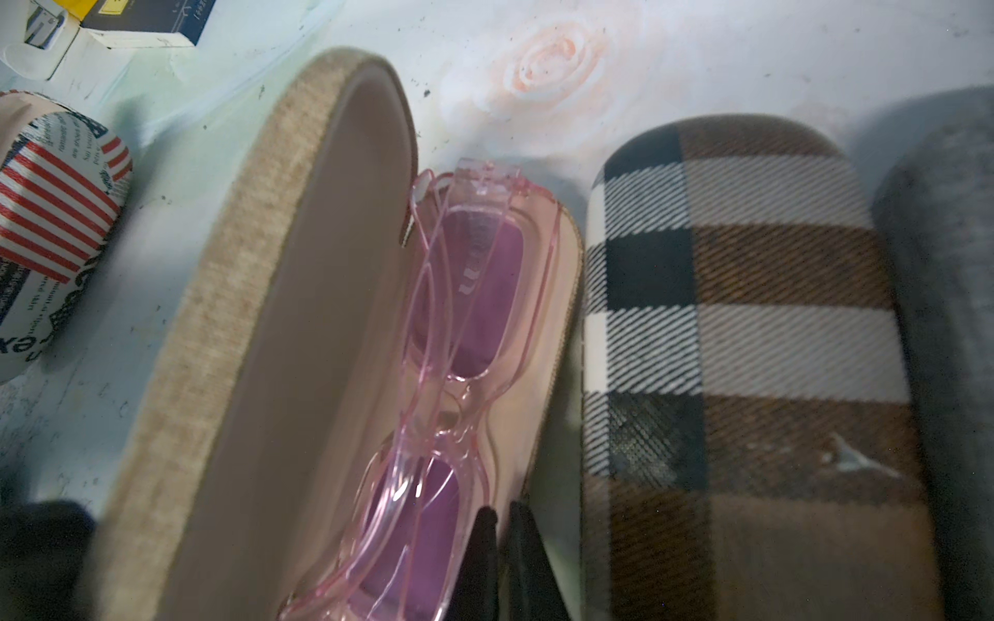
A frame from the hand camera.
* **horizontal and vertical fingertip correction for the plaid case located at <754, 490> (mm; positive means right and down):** [46, -34]
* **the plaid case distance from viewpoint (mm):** 63
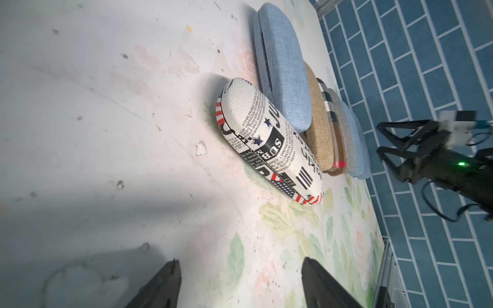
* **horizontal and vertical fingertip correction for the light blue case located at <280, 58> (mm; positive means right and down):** [45, -101]
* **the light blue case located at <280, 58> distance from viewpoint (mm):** 196
